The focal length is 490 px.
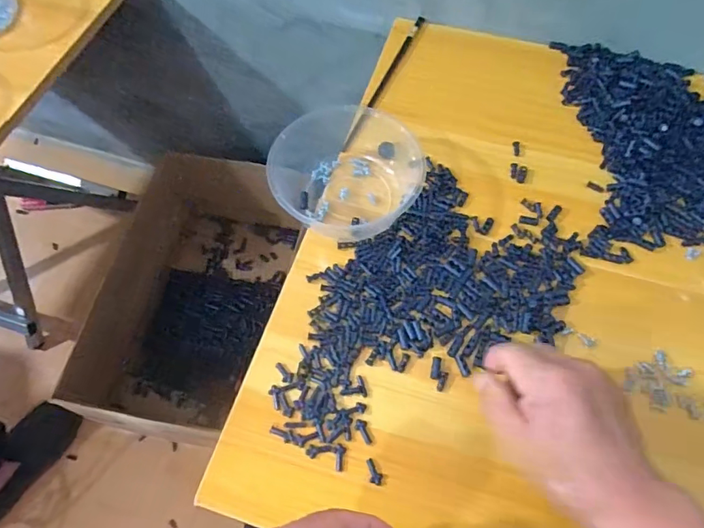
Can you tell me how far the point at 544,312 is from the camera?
1.391 feet

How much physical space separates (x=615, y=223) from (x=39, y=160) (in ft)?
3.913

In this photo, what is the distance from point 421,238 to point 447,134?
13.5 centimetres

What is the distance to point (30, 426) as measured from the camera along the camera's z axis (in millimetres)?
859

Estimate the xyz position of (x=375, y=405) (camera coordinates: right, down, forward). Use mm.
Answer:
(19, 117, 401)

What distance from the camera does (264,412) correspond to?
40.1 centimetres

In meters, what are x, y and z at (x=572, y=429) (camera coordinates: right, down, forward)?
(0.129, 0.097, 0.283)

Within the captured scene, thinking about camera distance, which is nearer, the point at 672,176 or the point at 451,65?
the point at 672,176

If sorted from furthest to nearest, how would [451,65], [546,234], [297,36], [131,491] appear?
[131,491] > [297,36] > [451,65] > [546,234]

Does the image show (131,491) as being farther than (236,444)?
Yes

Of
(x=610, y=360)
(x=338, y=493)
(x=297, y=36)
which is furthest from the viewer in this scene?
(x=297, y=36)

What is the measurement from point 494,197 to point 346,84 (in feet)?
1.052

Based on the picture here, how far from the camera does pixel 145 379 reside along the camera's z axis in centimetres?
89.2

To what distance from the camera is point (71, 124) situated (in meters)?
1.076

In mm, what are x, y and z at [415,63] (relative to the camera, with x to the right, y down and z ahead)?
(76, -237, 574)

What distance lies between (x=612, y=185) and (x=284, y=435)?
0.393 meters

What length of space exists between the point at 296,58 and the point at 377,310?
1.426 feet

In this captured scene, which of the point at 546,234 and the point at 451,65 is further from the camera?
the point at 451,65

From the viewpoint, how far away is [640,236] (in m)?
0.459

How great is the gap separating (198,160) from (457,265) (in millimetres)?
658

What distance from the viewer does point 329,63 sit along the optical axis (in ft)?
2.251

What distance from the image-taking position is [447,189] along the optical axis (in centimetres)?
49.2

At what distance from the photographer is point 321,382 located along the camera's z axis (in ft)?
1.348
